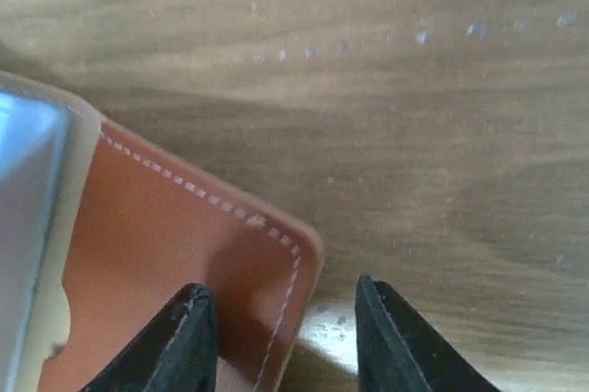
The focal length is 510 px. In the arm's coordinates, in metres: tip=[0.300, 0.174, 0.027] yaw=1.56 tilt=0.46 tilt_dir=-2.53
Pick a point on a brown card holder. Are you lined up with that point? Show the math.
Brown card holder: at (145, 225)
Spot straight below the gripper: (288, 307)
Error right in the image ≈ -0.034 m
Error up in the image ≈ 0.014 m
Image right, in the arm's axes = (cos(yaw), sin(yaw)) = (cos(1.56), sin(1.56)) = (0.011, 1.000)
Image up, in the arm's axes = (-sin(yaw), cos(yaw)) = (-1.000, 0.011)
Move = error right × image right + error up × image up = -0.034 × (0.011, 1.000) + 0.014 × (-1.000, 0.011) = (-0.014, -0.034) m
Goal = tip + move = (0.300, 0.174) + (-0.014, -0.034) = (0.286, 0.140) m
Length of the move = √((-0.014)² + (-0.034)²) = 0.037 m
Lined up (within 0.02 m)? 0.037 ≥ 0.02, so no
